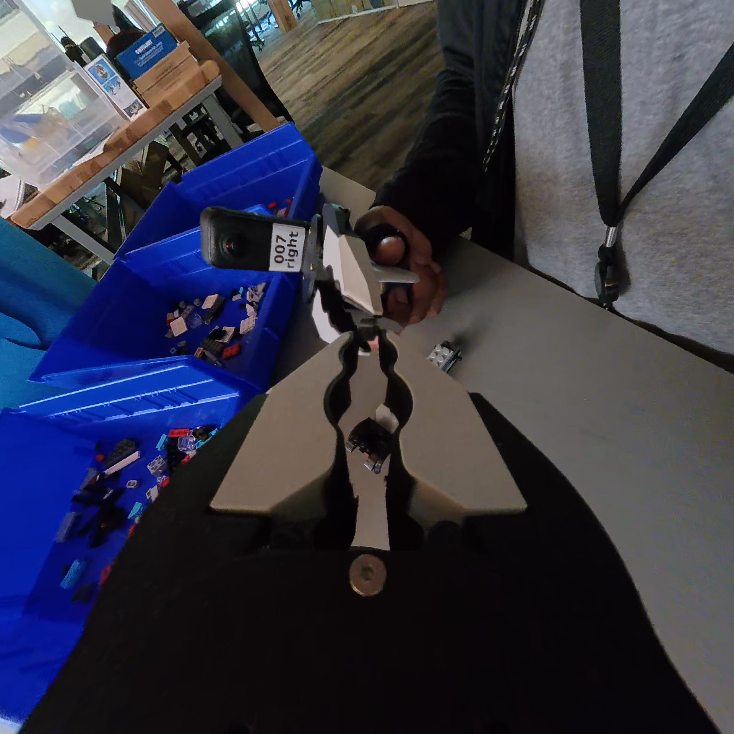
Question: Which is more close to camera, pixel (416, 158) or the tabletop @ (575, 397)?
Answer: Comparing pixel (416, 158) with the tabletop @ (575, 397), the nearer to the camera is the tabletop @ (575, 397).

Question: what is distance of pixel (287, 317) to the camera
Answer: In this image, the depth of pixel (287, 317) is roughly 380 millimetres.

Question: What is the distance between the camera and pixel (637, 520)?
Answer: The distance from the camera to pixel (637, 520) is 181 millimetres.

